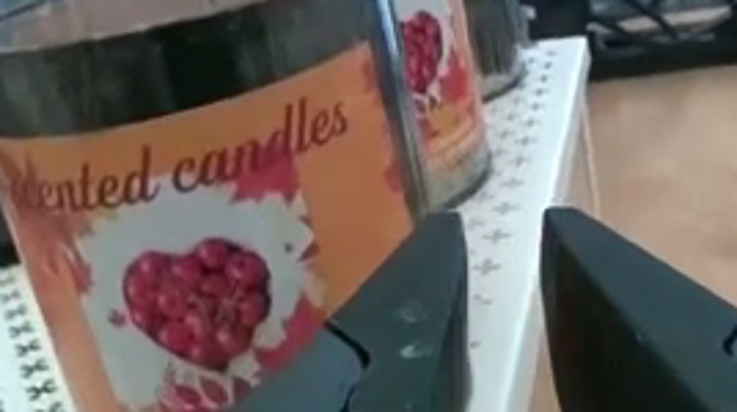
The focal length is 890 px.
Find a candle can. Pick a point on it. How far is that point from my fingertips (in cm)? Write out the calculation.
Where the fingertips would meet: pixel (494, 240), depth: about 11.0 cm
Candle can: pixel (188, 100), depth: about 12.1 cm
Forward = object depth - fingertip depth = 12.1 - 11.0 = 1.1 cm
Right of the fingertips: about -4.0 cm
Down from the fingertips: about -1.7 cm
Distance = sqrt(forward^2 + right^2 + down^2) = sqrt(1.1^2 + (-4.0)^2 + (-1.7)^2) = 4.5 cm
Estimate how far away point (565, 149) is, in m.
0.287
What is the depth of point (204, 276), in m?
0.129
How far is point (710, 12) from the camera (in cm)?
80.9
